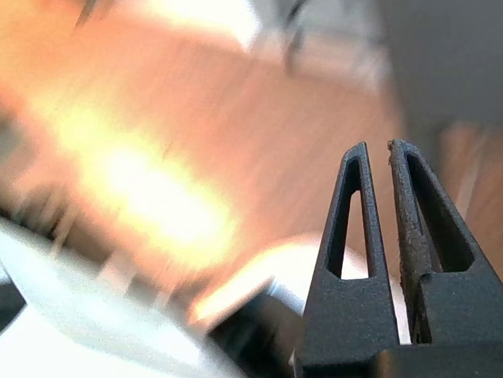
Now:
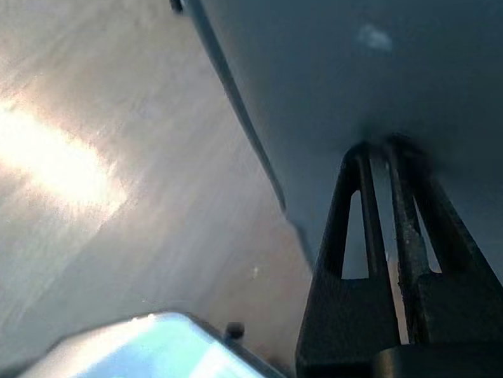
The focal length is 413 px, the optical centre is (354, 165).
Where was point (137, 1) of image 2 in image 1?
[264, 67]
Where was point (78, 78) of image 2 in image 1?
[225, 124]
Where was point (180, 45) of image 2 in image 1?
[296, 95]
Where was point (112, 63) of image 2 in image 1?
[248, 112]
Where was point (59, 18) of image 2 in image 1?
[210, 85]
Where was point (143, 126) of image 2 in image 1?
[272, 154]
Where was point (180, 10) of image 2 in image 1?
[295, 70]
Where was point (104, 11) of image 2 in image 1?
[241, 76]
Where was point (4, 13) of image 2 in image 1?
[174, 85]
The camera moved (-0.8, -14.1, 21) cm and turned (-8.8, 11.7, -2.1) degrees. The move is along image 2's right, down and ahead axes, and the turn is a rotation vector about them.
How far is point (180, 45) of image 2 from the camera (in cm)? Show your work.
In image 1: (296, 95)
Lens distortion: small
Corrected for the turn = (296, 95) rotated by (8.8, -11.7, 2.1) degrees = (206, 18)
Parallax in y = 18 − 45 = -27 px
Pixels from centre = 18 − 165 = -147 px
Depth = (focal length × move down − pixels from centre × move ahead) ÷ parallax = (413 × (-14.1) − (-147) × 21) ÷ (-27) = (-5823.3 − (-3087)) ÷ (-27) = -2736.3 ÷ (-27) = 101.3 cm
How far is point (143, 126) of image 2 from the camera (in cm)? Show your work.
In image 1: (272, 154)
Lens distortion: small
Corrected for the turn = (272, 154) rotated by (8.8, -11.7, 2.1) degrees = (179, 82)
Parallax in y = 82 − 126 = -44 px
Pixels from centre = 82 − 165 = -83 px
Depth = (focal length × move down − pixels from centre × move ahead) ÷ parallax = (413 × (-14.1) − (-83) × 21) ÷ (-44) = (-5823.3 − (-1743)) ÷ (-44) = -4080.3 ÷ (-44) = 92.7 cm
